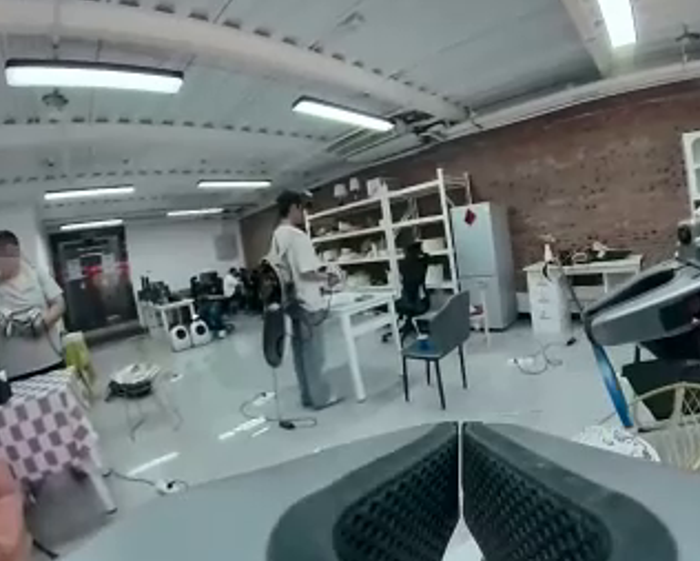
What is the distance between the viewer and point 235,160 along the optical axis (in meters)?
8.811

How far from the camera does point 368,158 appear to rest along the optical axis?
8.585m

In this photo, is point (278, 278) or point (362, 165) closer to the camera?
point (278, 278)

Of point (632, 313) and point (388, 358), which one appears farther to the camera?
point (388, 358)

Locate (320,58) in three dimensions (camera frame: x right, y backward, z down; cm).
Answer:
(-58.1, -430.1, -306.4)

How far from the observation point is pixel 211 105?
5.581 m

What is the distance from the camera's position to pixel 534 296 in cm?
544.6

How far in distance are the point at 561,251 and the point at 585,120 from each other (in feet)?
8.617

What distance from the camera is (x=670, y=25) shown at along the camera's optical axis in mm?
2637

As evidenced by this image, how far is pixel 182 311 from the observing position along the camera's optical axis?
10.619 meters

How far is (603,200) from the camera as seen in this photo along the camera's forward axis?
15.807ft

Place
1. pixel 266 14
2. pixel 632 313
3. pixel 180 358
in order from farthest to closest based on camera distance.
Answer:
pixel 180 358 → pixel 266 14 → pixel 632 313

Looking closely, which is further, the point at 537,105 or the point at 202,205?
the point at 202,205

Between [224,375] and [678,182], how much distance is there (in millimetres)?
9062

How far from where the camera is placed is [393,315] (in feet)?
15.752

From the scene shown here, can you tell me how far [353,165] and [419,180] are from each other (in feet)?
7.121

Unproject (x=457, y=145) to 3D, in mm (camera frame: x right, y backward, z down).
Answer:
(2292, -6906, -3085)

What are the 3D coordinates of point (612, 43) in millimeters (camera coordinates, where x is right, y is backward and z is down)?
(3036, -2705, -3049)

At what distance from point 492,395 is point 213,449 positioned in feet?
10.892

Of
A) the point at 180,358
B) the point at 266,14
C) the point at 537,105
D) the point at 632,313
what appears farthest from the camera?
the point at 180,358

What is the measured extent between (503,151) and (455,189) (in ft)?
4.529

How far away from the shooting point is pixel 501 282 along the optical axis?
595.6cm

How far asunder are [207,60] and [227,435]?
4419 millimetres
